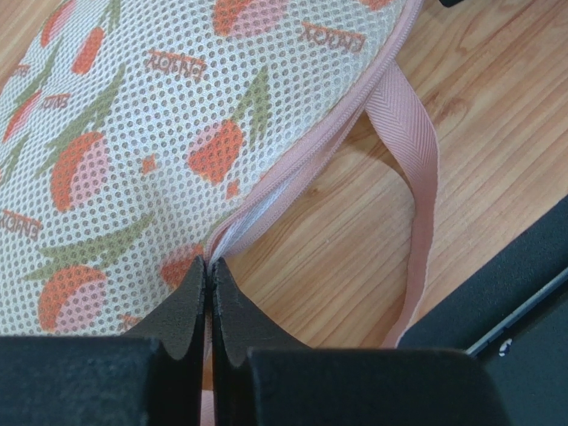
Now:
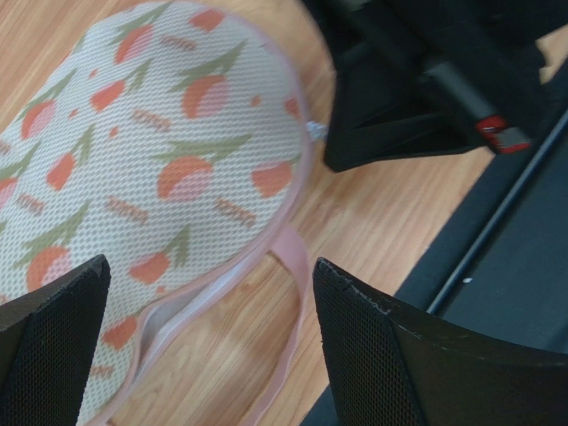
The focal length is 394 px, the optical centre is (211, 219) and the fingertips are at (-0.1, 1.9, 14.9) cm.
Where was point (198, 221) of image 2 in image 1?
[278, 60]
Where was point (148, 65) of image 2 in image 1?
out of view
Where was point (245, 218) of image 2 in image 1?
[348, 42]
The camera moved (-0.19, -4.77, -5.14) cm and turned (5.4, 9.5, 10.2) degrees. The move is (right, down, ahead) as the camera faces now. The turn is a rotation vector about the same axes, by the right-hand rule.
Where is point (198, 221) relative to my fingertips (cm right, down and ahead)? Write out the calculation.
In image 1: (278, 60)
Lens distortion: small
With the camera's turn undone = (278, 60) rotated by (-5.4, -9.5, -10.2) degrees = (187, 100)
Shift in y = 100 - 221 = -121 px
Pixels from centre = 100 - 219 = -119 px
Depth = (focal length * move down - pixels from centre * move ahead) / shift = (394 * (-4.77) - (-119) * (-5.14)) / (-121) = (-1879.38 - 611.66) / (-121) = -2491.04 / (-121) = 20.6 cm
Right of the camera = (x - centre x) * depth / focal length = (198 - 211) * 20.6 / 394 = -0.7 cm
Down from the camera = (y - centre y) * depth / focal length = (221 - 219) * 20.6 / 394 = 0.1 cm
From the fingertips = (right, down, depth) - fingertips = (-0.7, 0.1, 20.6) - (-0.1, 1.9, 14.9) = (-0.6, -1.8, 5.7) cm
Would the fingertips close on that exact spot? no
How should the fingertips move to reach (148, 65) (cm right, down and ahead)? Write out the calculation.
In image 1: out of view, so can't triangulate
Depth ~ 22.1 cm
Right of the camera = (x - centre x) * depth / focal length = (148 - 211) * 22.1 / 394 = -3.5 cm
Down from the camera = (y - centre y) * depth / focal length = (65 - 219) * 22.1 / 394 = -8.6 cm
From the fingertips = (right, down, depth) - fingertips = (-3.5, -8.6, 22.1) - (-0.1, 1.9, 14.9) = (-3.4, -10.5, 7.2) cm
Would the fingertips close on that exact spot? no
